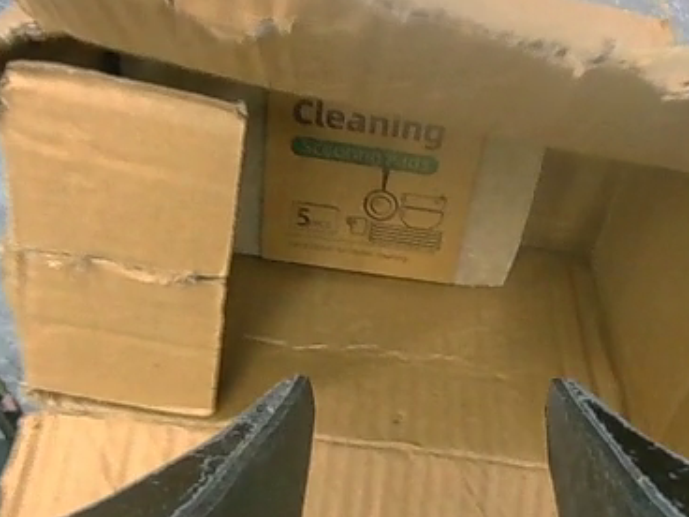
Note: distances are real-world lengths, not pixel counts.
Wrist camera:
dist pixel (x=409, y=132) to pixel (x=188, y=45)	9.3 centimeters
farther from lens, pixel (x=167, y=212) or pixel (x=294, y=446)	pixel (x=167, y=212)
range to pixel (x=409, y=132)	22.6 centimeters
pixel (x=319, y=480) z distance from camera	22.2 centimeters
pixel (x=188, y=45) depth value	14.8 centimeters
